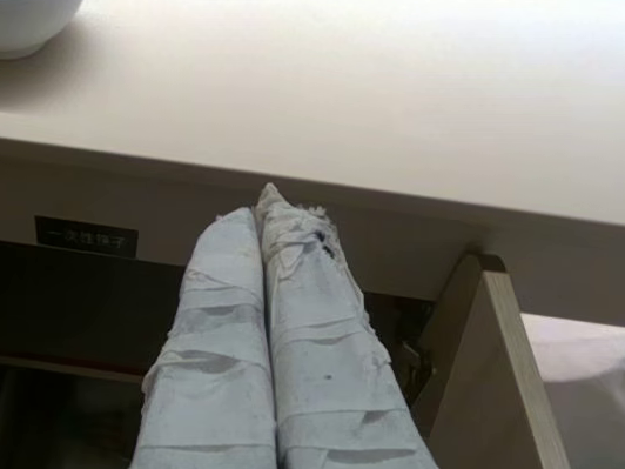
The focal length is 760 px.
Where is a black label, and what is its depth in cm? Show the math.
Position in the image: (61, 233)
Endpoints: (36, 229), (136, 244)
Span in pixels = √((136 − 36)² + (244 − 229)²) = 101 px
Actual span ≈ 6.7 cm
Distance = focal length × actual span / span in pixels = 760 × 6.7 / 101 = 50.4 cm
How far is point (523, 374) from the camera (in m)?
0.41
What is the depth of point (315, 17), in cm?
53.4
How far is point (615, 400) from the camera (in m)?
0.74
